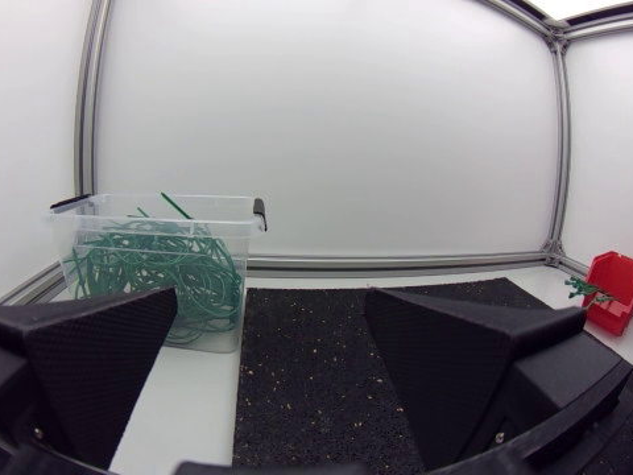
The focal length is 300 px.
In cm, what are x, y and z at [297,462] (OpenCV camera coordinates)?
(-0.7, 18.7, 19.7)

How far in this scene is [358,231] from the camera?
668 millimetres

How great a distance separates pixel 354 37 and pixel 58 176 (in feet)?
2.272

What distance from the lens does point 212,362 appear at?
328mm

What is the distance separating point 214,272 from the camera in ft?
1.004

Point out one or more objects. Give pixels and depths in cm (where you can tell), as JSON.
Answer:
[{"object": "mat", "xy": [315, 376], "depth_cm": 31.1}, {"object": "box", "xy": [617, 269]}, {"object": "bin", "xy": [111, 217]}]

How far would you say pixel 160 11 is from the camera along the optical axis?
1.482 feet

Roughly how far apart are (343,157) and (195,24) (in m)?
0.439

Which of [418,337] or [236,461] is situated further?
[236,461]

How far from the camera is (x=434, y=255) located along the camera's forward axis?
0.710m

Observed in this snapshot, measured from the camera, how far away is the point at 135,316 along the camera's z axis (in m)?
0.070

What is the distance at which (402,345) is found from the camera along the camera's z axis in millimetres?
85

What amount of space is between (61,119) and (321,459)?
67.6 cm

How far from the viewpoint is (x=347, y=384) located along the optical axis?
0.989 ft

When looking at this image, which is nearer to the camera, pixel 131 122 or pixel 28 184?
pixel 28 184

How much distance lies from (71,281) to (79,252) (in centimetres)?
5.0

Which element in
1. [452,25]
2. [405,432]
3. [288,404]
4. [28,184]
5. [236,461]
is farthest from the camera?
[452,25]

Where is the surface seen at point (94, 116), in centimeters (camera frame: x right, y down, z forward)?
(-46.2, -25.3, 46.4)
